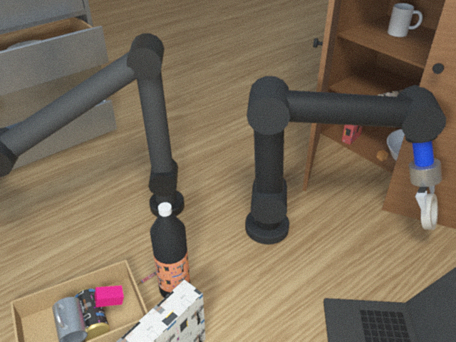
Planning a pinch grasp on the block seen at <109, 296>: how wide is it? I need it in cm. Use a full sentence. The estimated width of the block seen at <109, 296> is 4.6 cm.
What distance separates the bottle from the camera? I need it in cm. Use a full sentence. The camera depth at the bottle is 106.2 cm.
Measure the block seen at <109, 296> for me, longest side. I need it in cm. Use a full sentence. End to end, the block seen at <109, 296> spans about 6.8 cm.
